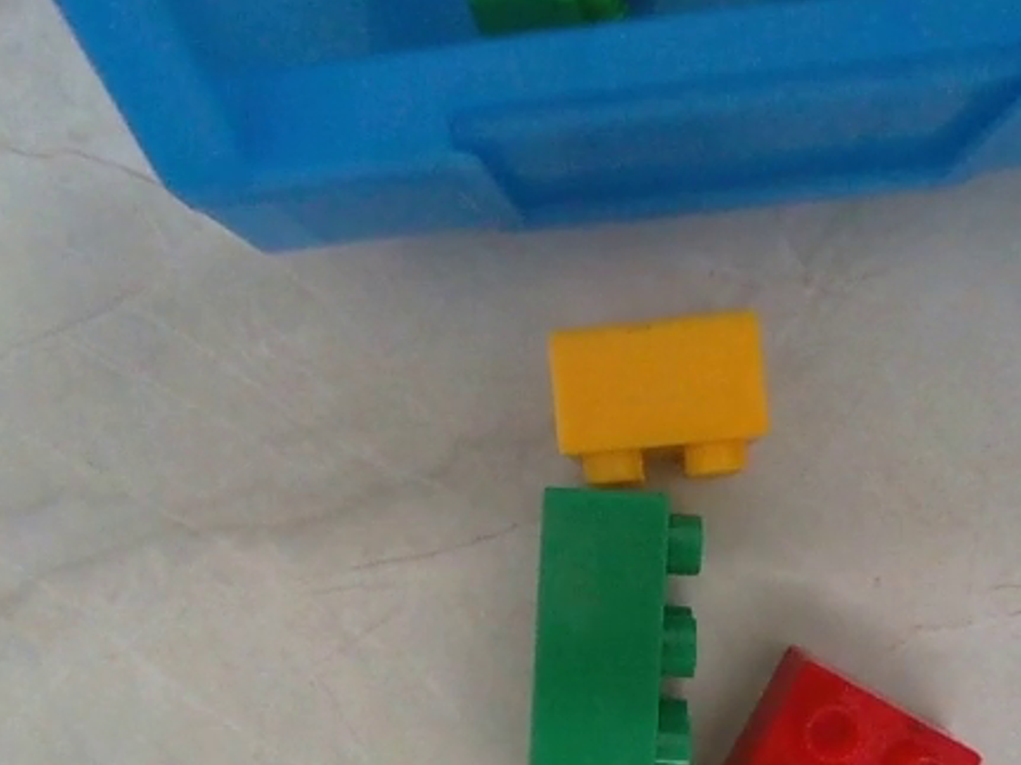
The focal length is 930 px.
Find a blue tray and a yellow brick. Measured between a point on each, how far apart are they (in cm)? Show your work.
Blue tray: pixel (302, 72), depth ≈ 11.7 cm
Yellow brick: pixel (669, 384), depth ≈ 13.9 cm
Difference across the image ≈ 6.1 cm
Depth difference = 13.9 − 11.7 = 2.2 cm
Total distance = √(difference across the image² + depth difference²) = √(6.1² + 2.2²) = 6.5 cm
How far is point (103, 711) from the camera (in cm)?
17.9
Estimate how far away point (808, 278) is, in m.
0.17
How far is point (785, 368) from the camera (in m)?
0.17
